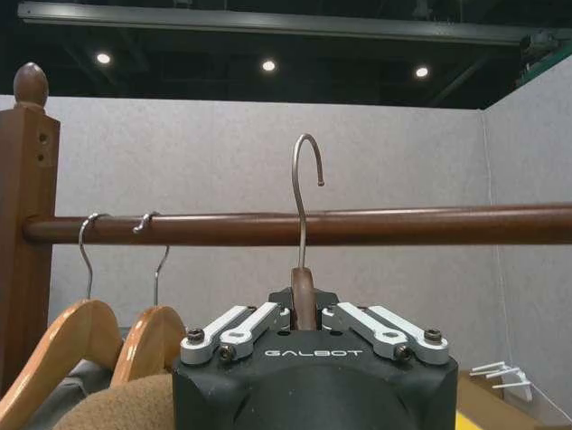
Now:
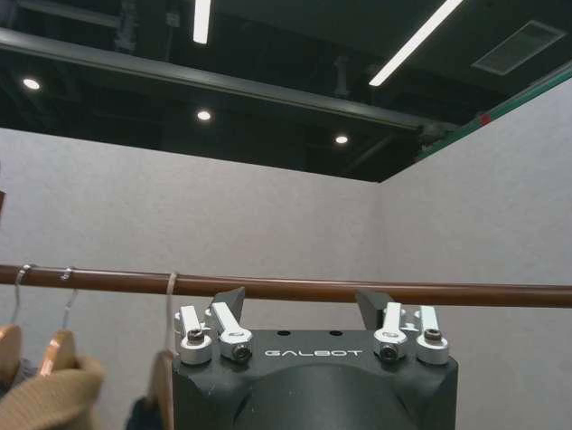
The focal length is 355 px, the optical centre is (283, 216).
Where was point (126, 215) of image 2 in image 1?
[205, 172]
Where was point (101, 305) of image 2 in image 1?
[192, 266]
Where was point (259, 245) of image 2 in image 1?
[346, 194]
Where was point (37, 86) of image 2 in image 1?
[108, 59]
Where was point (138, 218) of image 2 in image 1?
[217, 175]
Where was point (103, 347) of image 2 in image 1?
[198, 306]
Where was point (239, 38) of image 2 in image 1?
out of view
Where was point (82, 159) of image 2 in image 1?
[156, 120]
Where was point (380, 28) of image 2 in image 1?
out of view
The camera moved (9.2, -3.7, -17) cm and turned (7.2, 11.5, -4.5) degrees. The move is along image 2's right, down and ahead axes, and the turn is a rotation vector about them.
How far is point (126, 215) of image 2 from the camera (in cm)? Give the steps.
Same point in image 1: (205, 172)
Lens distortion: small
Without the rotation = (205, 172) rotated by (-7.2, -11.5, 4.5) degrees = (129, 206)
Shift in y = 206 - 215 = -9 px, too small to triangulate
Depth by eye ≈ 193.9 cm
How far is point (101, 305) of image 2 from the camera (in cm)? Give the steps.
Same point in image 1: (192, 266)
Lens distortion: small
Without the rotation = (192, 266) rotated by (-7.2, -11.5, 4.5) degrees = (101, 307)
Shift in y = 307 - 305 = 2 px, too small to triangulate
Depth by eye ≈ 181.7 cm
